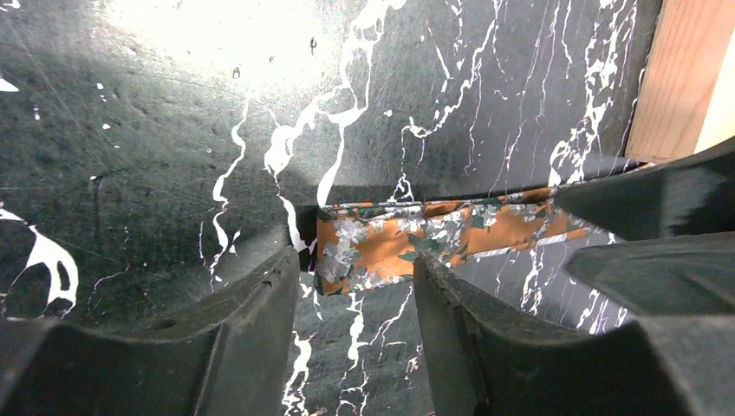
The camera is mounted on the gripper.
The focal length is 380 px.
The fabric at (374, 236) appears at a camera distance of 16cm.
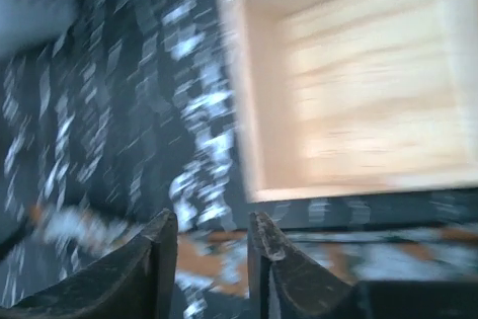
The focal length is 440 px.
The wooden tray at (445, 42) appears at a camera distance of 21cm.
